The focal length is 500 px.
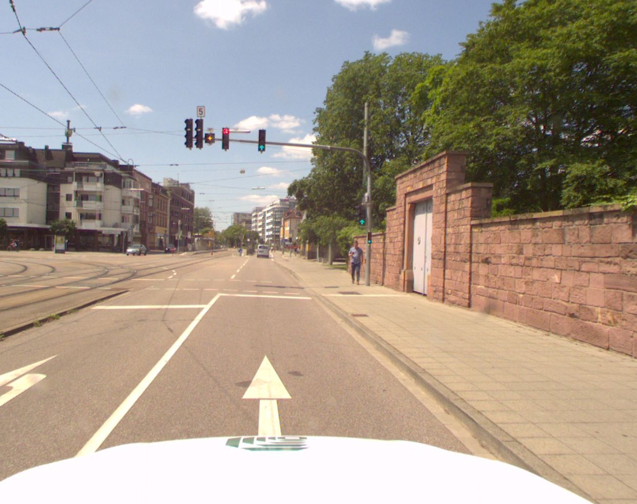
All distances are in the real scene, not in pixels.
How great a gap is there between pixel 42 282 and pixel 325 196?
695 inches

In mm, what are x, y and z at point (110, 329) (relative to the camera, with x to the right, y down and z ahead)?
(-3701, 1347, 8423)

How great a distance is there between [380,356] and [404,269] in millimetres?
10014

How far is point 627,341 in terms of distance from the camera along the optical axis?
6.97 meters

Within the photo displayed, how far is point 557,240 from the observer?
337 inches

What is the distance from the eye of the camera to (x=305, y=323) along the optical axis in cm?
981

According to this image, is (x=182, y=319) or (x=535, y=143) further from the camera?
(x=535, y=143)

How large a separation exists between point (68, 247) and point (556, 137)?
65900mm

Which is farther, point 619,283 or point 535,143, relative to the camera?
point 535,143

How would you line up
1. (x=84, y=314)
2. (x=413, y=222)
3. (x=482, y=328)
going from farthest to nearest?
(x=413, y=222) → (x=84, y=314) → (x=482, y=328)

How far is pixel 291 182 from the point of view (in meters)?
32.9

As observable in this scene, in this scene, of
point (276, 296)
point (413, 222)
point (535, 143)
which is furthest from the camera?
point (535, 143)

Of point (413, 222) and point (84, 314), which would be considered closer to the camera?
point (84, 314)

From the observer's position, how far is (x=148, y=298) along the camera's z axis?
13293 millimetres

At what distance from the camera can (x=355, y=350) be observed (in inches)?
288

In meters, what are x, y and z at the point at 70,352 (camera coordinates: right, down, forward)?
(-3.58, 1.41, 6.76)

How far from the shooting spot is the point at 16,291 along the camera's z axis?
45.7ft

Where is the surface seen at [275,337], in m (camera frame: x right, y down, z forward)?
(-0.76, 1.38, 8.12)

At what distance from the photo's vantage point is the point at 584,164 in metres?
16.2

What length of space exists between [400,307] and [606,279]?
16.1 feet

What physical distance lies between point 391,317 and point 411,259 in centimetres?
713

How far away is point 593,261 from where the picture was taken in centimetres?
765

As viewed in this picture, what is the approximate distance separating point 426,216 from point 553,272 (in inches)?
281
